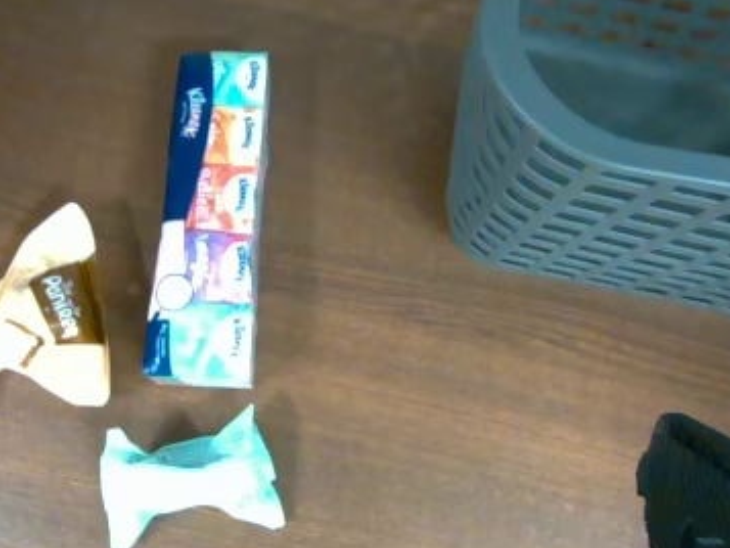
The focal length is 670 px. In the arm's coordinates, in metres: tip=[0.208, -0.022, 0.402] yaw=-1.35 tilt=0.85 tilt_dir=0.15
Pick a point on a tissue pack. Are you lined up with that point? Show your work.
Tissue pack: at (203, 291)
Spot straight below the gripper: (274, 485)
Offset right in the picture ≈ -0.055 m
Offset up in the picture ≈ 0.127 m
Picture right, in the arm's axes = (cos(yaw), sin(yaw)) = (cos(-1.35), sin(-1.35)) = (0.219, -0.976)
Picture up, in the arm's axes = (-sin(yaw), cos(yaw)) = (0.976, 0.219)
Move = offset right · picture right + offset up · picture up = -0.055 · (0.219, -0.976) + 0.127 · (0.976, 0.219) = (0.112, 0.081) m
Target = tip + move = (0.208, -0.022) + (0.112, 0.081) = (0.320, 0.059) m
Length of the move = √(0.112² + 0.081²) = 0.138 m
Lined up (within 0.02 m)? 0.138 ≥ 0.02, so no
